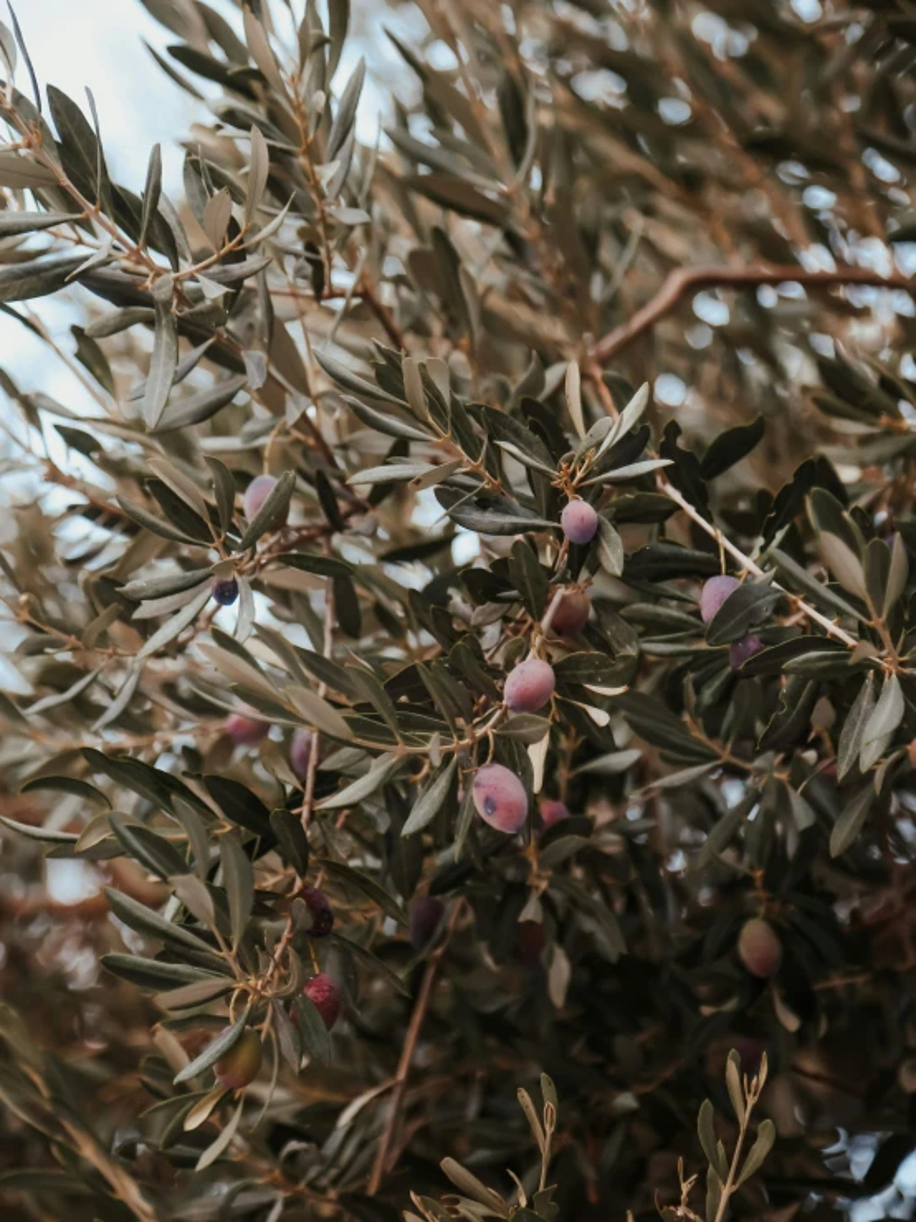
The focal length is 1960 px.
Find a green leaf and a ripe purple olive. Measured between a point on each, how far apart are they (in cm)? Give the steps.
Green leaf: at (161, 354), depth ≈ 58.6 cm
Ripe purple olive: at (500, 799), depth ≈ 55.1 cm
Gap across the image ≈ 16.4 cm
Depth gap = 58.6 − 55.1 = 3.5 cm
Straight-line distance = √(gap across the image² + depth gap²) = √(16.4² + 3.5²) = 16.8 cm
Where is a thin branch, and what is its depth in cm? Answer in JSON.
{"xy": [733, 276], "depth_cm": 78.0}
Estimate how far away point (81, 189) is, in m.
0.59
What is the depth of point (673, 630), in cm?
61.3
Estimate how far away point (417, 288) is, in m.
0.76
